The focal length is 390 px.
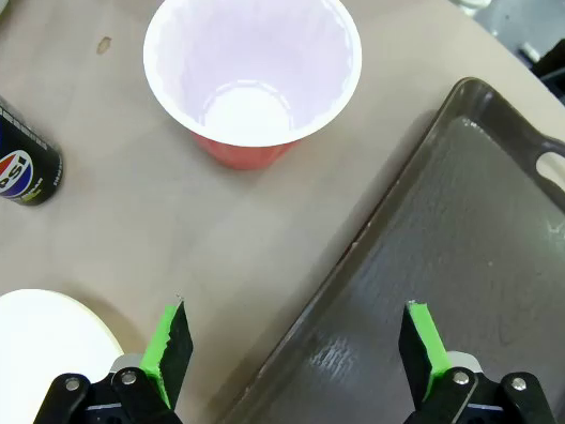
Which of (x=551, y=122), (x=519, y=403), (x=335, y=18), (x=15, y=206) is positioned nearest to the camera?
(x=519, y=403)

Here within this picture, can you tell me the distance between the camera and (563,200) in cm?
27.8

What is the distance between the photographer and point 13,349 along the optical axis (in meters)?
0.177

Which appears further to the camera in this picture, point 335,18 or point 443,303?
point 443,303

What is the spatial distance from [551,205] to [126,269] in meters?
0.340

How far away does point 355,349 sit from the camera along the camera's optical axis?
24.5 cm

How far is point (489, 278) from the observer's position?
262 millimetres

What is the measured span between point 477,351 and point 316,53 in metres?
0.237

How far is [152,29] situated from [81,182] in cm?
13.5

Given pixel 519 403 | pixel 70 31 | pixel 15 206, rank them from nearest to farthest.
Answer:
1. pixel 519 403
2. pixel 15 206
3. pixel 70 31

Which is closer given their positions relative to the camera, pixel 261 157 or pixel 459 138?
pixel 261 157

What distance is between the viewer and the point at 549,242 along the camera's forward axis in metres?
0.273

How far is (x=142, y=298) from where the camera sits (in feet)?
0.780

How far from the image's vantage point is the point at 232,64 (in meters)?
0.234

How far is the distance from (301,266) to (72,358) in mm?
153

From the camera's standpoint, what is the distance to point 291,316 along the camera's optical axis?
9.71 inches

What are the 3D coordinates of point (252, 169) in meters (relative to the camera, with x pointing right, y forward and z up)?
(-0.020, 0.257, 0.028)

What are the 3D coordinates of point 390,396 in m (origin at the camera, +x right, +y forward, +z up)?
(0.074, 0.242, -0.129)

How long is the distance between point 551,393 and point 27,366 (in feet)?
1.305

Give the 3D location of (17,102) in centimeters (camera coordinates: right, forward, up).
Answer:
(-20.8, 24.5, 8.5)

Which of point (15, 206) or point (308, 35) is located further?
point (15, 206)

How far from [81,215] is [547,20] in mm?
2181

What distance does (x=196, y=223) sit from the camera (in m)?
0.249
